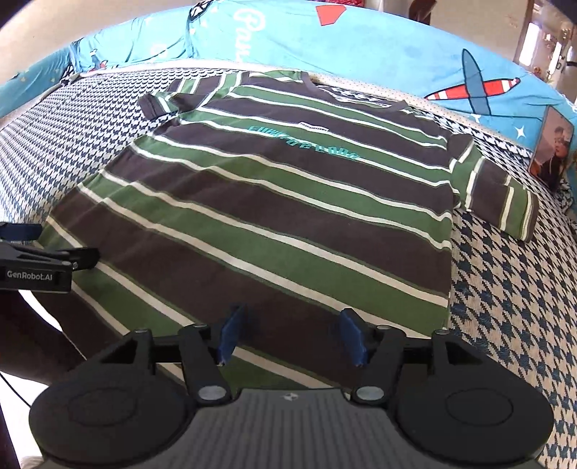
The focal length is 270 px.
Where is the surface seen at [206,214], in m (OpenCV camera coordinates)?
(-0.068, -0.029, 0.212)

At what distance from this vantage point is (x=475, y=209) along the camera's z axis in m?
0.23

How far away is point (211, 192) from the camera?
0.752 ft

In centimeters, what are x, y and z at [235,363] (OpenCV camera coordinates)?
(-3.2, 6.6, 14.4)

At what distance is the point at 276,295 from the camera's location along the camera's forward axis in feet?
0.55

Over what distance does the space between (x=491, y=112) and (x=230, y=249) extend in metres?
0.50

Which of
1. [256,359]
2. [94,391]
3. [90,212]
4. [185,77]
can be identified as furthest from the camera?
[185,77]

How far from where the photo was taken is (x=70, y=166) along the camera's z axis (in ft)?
0.91

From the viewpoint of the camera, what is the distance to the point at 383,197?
22.9 cm

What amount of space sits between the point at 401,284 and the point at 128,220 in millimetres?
228

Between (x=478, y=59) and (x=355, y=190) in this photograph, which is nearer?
(x=355, y=190)

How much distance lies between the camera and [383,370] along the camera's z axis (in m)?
0.07

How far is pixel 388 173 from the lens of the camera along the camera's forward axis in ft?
0.83

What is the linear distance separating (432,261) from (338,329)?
91 millimetres

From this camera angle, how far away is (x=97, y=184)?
23.9cm

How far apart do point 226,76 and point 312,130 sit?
0.24 meters

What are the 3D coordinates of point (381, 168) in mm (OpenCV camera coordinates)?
(93, -84, 258)

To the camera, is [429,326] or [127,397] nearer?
[127,397]

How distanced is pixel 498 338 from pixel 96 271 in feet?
1.05

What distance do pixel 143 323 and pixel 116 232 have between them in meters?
0.10

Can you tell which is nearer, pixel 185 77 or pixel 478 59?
pixel 478 59

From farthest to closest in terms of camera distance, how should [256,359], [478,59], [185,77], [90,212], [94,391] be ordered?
[185,77]
[478,59]
[90,212]
[256,359]
[94,391]

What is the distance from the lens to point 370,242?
0.640 feet
